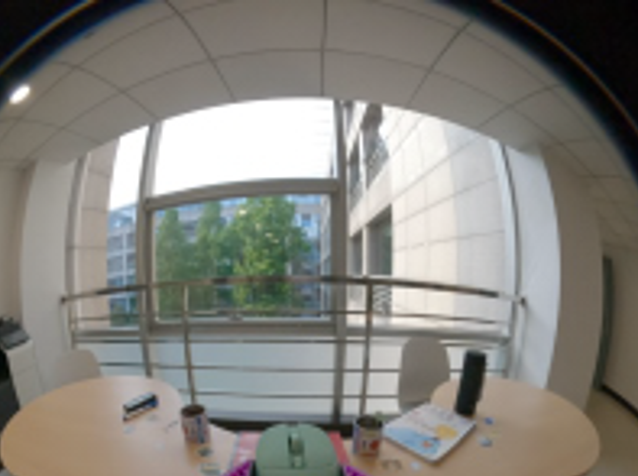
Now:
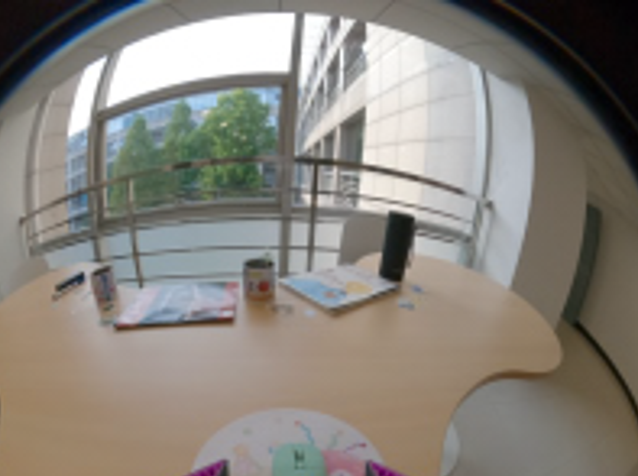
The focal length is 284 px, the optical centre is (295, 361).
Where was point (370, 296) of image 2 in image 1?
[459, 440]
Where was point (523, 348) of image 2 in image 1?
[572, 454]
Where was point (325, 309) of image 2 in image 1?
[428, 461]
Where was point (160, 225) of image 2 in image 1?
[215, 340]
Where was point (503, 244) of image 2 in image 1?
[538, 340]
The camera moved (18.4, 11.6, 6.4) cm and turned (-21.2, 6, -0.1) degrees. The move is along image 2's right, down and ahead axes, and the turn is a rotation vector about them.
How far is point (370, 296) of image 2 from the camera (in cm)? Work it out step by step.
Same point in image 1: (459, 440)
Lens distortion: too large to triangulate
Depth ≈ 67.1 cm
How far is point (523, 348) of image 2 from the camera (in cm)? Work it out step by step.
Same point in image 1: (572, 454)
Lens distortion: too large to triangulate
Depth ≈ 56.4 cm
